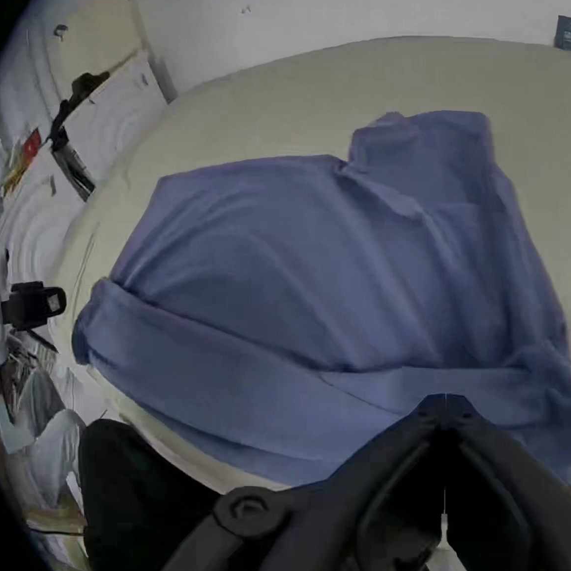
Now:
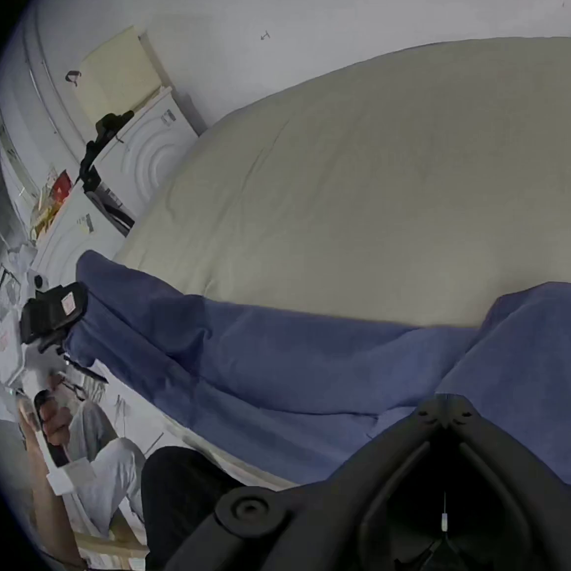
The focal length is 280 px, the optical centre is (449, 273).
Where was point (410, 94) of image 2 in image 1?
[370, 84]
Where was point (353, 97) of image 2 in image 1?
[317, 81]
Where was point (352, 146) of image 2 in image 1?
[301, 131]
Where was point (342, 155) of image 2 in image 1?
[290, 139]
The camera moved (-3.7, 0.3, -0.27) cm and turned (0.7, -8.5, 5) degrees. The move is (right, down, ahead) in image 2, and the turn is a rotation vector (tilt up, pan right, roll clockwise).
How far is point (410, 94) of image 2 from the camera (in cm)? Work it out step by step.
Same point in image 1: (370, 84)
Lens distortion: too large to triangulate
Estimated depth ≈ 47.0 cm
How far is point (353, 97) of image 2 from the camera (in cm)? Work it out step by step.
Same point in image 1: (317, 81)
Lens distortion: too large to triangulate
Estimated depth ≈ 53.4 cm
